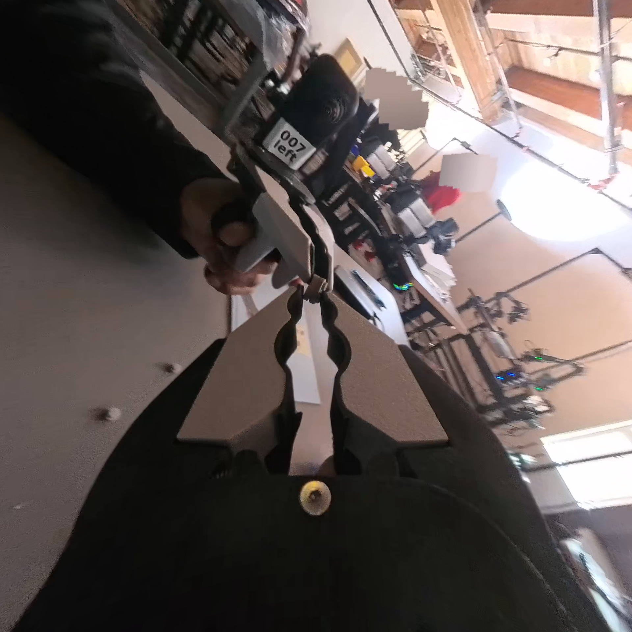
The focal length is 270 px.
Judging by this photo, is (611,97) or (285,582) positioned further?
(611,97)

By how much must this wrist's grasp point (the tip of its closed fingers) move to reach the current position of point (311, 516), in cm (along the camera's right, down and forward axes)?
(0.1, 5.2, -10.4)

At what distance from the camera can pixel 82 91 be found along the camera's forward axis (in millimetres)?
226

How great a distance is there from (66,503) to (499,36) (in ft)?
23.01

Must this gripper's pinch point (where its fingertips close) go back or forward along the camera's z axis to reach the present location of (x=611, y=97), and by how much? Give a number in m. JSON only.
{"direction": "forward", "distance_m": 2.523}

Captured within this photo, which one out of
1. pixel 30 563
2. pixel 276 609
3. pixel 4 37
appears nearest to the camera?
pixel 276 609

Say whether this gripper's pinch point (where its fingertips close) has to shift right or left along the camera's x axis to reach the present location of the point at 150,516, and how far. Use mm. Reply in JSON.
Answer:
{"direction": "left", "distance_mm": 28}

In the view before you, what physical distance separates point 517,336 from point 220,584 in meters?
4.20

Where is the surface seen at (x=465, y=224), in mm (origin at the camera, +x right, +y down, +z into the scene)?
(2604, -1580, 4604)

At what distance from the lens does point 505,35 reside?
4.29m

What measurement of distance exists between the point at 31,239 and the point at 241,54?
6.07 meters

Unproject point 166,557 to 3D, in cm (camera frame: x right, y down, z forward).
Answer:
(-2.4, 3.9, 4.3)

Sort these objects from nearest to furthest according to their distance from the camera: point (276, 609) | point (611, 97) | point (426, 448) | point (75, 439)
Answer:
point (276, 609) → point (426, 448) → point (75, 439) → point (611, 97)

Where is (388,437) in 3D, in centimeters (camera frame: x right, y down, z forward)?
(1.8, 3.0, 6.5)

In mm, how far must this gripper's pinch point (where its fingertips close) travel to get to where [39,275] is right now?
197

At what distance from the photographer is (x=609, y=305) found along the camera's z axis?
113.41 inches

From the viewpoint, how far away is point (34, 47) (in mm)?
215

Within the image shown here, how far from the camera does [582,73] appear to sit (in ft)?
11.55

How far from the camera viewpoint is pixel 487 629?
1.47 inches

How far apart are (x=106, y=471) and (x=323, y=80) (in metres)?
0.25

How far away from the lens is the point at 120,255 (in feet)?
0.78

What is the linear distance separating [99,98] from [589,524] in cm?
379.4

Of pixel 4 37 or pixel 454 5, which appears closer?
pixel 4 37

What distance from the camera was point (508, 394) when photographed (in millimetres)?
2610

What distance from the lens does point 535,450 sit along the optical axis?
2899 millimetres

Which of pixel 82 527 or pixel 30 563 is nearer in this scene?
pixel 82 527

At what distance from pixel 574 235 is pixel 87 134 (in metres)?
4.85
